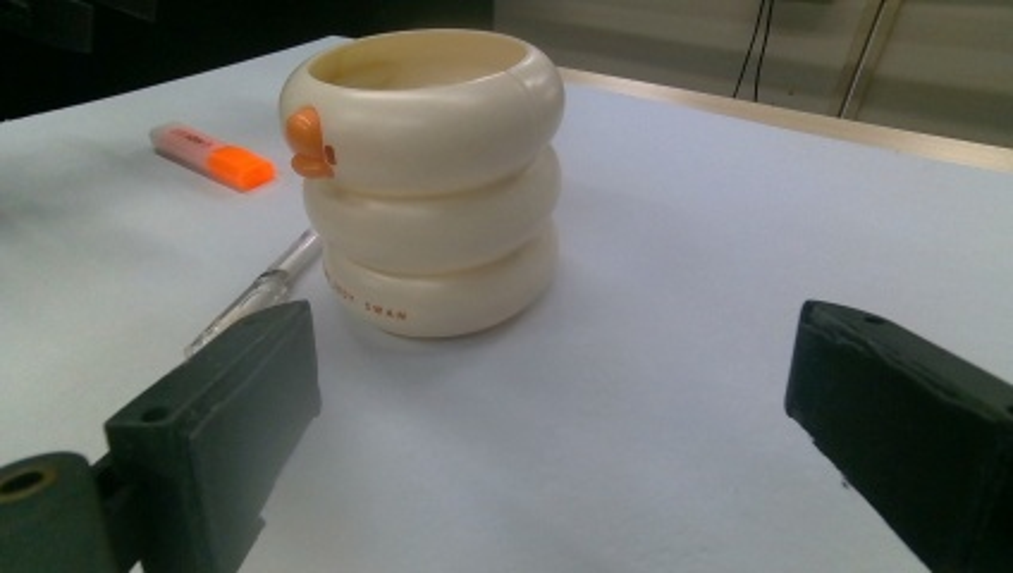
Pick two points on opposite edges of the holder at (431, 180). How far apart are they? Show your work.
True size ≈ 9.4 cm
Opposite edges: (304, 183), (560, 183)
Size in the image = 560 - 304 = 256 px
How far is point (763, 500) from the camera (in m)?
0.154
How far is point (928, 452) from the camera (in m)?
0.065
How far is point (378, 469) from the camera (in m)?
0.166
